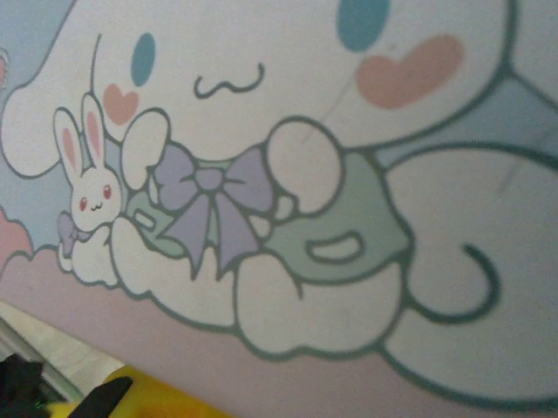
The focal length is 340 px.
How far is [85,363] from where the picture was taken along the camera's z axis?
33.1 cm

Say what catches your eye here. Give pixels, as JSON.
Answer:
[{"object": "cartoon-printed lid", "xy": [296, 174]}]

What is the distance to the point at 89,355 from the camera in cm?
32.0

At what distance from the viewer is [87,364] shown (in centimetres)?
32.7
